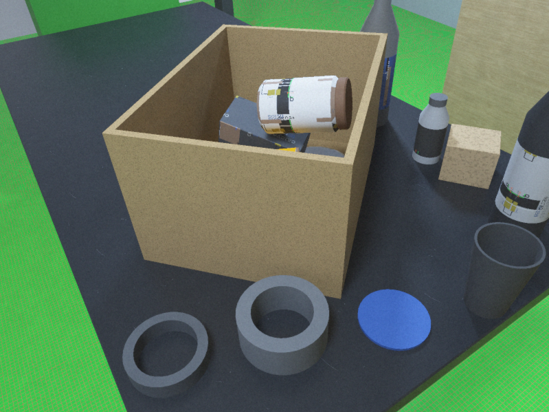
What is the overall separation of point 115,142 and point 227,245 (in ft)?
0.636

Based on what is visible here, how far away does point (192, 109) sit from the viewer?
726 mm

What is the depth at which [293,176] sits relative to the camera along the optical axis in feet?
1.605

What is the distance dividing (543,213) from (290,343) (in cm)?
41.5

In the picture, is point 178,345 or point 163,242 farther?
point 163,242

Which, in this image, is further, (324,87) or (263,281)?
(324,87)

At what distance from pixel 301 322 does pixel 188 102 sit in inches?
15.25

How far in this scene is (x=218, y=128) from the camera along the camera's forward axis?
0.844 meters

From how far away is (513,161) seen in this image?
61.7cm

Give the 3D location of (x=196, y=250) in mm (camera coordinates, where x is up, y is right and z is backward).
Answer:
(-63, -109, -620)

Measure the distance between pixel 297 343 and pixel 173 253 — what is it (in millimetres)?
241

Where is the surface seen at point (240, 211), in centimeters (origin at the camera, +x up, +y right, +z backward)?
(-0.7, -4.2, -54.7)

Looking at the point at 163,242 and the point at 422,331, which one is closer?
the point at 422,331

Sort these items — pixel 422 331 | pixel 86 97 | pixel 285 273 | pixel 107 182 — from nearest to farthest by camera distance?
pixel 422 331
pixel 285 273
pixel 107 182
pixel 86 97

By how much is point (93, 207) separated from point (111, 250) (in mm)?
123

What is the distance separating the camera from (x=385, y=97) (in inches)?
35.53

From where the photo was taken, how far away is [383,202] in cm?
75.0

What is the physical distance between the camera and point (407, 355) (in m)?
0.530

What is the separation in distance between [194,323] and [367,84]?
388 mm

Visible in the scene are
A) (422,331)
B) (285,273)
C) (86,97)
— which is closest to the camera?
(422,331)

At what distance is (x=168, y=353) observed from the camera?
54.5 cm

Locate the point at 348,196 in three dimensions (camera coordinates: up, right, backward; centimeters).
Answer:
(1.1, 8.1, -48.5)

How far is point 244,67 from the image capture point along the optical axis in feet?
2.795
